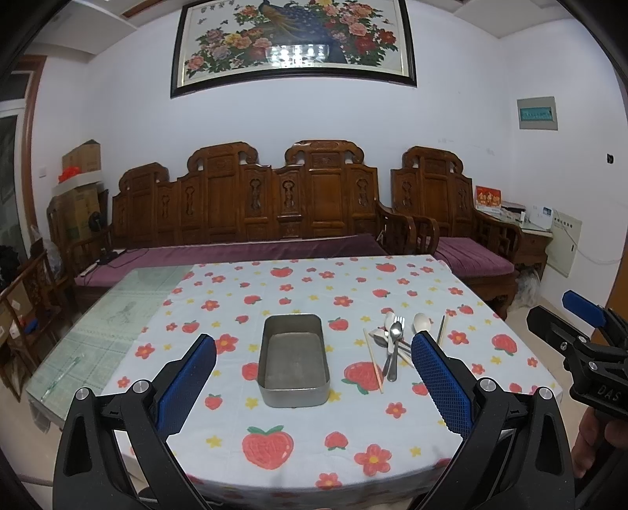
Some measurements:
### Check which of the spot at [245, 340] and the spot at [320, 104] is farther from the camera.
The spot at [320, 104]

### What depth does the camera see the spot at [305, 239] at?
60.0 inches

### How do the spot at [407, 207] and the spot at [308, 434] compare, which is closer to the camera?
The spot at [308, 434]

### Compute the depth of the spot at [276, 319] in camera coordinates.
20.8 inches

### Any idea how far the spot at [245, 340] is from the spot at [407, 207]?
56.6 inches

